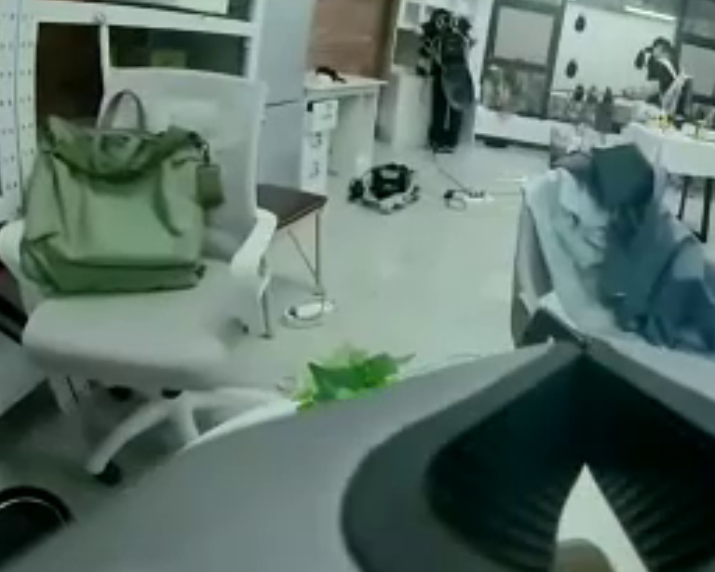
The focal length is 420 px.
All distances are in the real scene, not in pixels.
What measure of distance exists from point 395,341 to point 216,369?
822mm

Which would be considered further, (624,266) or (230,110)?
(230,110)

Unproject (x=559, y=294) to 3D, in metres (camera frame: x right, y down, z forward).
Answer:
(0.413, 0.036, 0.853)

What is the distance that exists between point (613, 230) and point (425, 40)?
374.4 centimetres

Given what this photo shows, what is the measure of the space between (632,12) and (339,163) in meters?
3.273

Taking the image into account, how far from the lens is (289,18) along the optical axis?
1807mm

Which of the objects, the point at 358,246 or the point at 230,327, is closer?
the point at 230,327

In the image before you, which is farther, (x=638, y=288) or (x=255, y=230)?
(x=255, y=230)

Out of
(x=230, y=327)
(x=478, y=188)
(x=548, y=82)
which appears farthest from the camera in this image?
(x=548, y=82)

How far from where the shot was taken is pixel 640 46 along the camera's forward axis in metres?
3.075

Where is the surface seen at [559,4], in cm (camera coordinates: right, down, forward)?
(183.3, -282.5, 329.6)

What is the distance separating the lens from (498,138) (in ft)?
14.003

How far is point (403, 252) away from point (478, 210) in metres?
0.825

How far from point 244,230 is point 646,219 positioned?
93.5 centimetres

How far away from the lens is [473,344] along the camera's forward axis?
1.589 meters

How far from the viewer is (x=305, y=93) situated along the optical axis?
90.45 inches

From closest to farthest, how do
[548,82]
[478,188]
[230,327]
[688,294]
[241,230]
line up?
1. [688,294]
2. [230,327]
3. [241,230]
4. [478,188]
5. [548,82]

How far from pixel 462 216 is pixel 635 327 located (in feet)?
6.372

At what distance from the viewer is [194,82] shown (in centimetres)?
108.3

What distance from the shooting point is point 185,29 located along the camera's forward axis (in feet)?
4.312

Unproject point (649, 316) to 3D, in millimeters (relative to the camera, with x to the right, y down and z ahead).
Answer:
(605, 108, 799)

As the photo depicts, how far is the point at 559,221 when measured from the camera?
823 millimetres

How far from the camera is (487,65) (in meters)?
3.962
